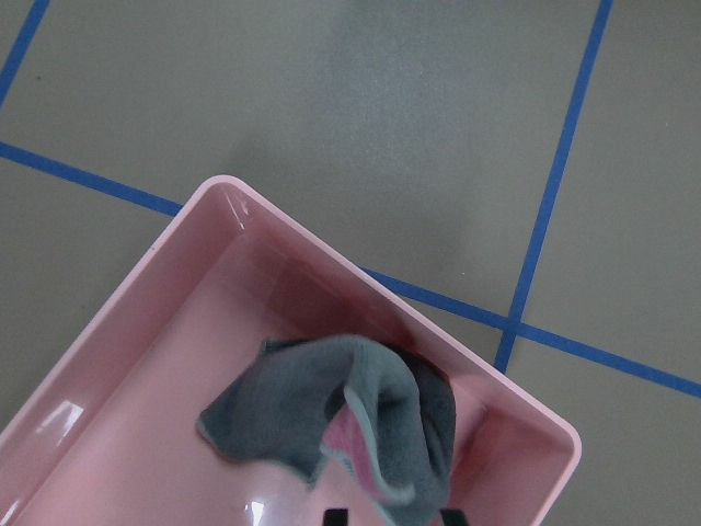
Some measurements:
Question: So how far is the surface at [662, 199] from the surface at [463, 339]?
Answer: ~19.5 centimetres

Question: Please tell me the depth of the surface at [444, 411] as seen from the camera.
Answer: ~33.5 centimetres

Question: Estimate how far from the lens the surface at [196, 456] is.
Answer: ~33.4 centimetres

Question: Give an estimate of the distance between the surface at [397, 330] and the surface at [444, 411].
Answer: ~6.6 centimetres

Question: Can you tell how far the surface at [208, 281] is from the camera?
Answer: ~34.4 centimetres

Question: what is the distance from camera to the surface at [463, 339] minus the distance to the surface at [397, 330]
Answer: ~4.9 centimetres

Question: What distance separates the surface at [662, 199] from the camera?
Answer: ~39.8 centimetres

